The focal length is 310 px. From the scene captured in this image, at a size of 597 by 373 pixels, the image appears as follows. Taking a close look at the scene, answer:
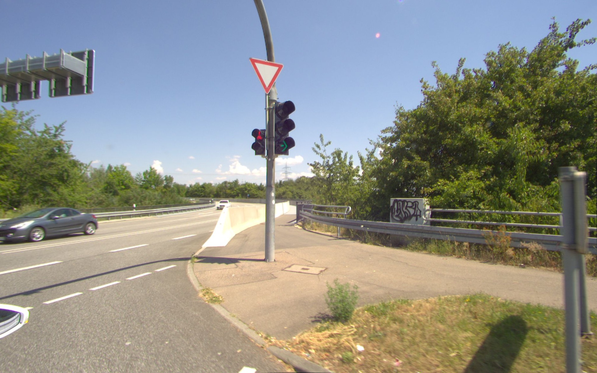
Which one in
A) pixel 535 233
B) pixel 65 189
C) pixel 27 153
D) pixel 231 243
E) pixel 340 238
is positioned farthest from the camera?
pixel 65 189

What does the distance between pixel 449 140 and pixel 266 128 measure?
568cm

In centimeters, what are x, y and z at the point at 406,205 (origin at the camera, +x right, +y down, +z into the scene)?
(312, 37, 887)

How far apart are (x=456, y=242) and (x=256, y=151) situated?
17.0 feet

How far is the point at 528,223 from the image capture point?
7359 mm

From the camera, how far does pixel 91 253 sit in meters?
8.70

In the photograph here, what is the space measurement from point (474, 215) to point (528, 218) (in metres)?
1.30

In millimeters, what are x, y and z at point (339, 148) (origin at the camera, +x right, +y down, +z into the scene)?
(2276, -2337, 16965)

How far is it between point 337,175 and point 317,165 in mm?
1386

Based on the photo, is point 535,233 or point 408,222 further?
point 408,222

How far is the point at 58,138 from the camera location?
87.8 feet

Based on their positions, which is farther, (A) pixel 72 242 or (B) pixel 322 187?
(B) pixel 322 187

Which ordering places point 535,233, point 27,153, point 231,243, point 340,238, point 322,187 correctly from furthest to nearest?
point 27,153
point 322,187
point 340,238
point 231,243
point 535,233

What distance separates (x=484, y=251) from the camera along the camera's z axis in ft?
23.2

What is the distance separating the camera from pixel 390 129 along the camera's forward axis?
9943 mm

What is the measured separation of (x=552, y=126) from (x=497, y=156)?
8.02 ft

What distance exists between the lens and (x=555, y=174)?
343 inches

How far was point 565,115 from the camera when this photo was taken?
343 inches

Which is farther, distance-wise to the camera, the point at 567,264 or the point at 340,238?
the point at 340,238

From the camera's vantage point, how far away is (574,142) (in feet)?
25.7

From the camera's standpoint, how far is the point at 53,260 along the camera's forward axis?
765 centimetres

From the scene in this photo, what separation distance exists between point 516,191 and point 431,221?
96.2 inches

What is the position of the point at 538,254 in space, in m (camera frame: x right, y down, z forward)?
(4.98, 1.25, 6.34)
